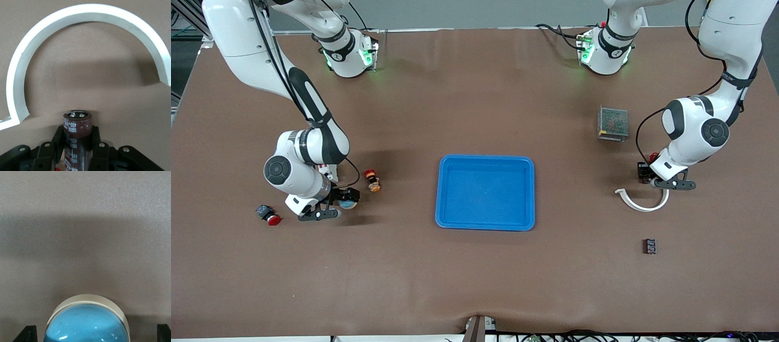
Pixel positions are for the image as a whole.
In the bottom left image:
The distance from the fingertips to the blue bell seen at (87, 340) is 42 mm.
